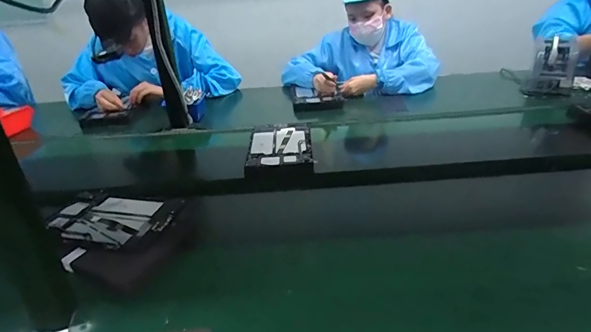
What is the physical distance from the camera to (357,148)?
66.33 inches

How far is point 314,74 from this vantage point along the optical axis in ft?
4.275

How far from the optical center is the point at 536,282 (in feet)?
1.831

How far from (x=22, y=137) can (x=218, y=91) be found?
0.618 metres

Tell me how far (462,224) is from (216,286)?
0.415 metres

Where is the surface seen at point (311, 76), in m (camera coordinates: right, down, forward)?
(0.052, -0.296, 1.294)

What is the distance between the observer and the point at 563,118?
105.1 centimetres

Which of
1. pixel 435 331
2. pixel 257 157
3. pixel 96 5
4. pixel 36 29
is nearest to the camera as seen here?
pixel 435 331

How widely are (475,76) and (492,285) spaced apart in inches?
37.64

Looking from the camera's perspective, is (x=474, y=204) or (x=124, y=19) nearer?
(x=474, y=204)

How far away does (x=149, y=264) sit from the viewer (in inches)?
23.43

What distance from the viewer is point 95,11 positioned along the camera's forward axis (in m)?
1.150

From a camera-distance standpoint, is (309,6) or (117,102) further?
(309,6)

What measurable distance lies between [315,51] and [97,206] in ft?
3.249

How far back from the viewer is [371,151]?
1703 mm

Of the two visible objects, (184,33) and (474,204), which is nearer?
(474,204)

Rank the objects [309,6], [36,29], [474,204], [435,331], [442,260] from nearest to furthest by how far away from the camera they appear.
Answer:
[435,331] < [442,260] < [474,204] < [309,6] < [36,29]

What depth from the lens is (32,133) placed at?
48.99 inches

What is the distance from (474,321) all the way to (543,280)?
12.7 centimetres

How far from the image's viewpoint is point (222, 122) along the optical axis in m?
1.523

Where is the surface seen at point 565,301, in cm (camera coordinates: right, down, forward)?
(36.3, 18.3, 52.4)

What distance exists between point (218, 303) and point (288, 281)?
105 mm

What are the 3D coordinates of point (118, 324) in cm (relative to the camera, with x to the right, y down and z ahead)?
(-22.1, 19.9, 48.8)
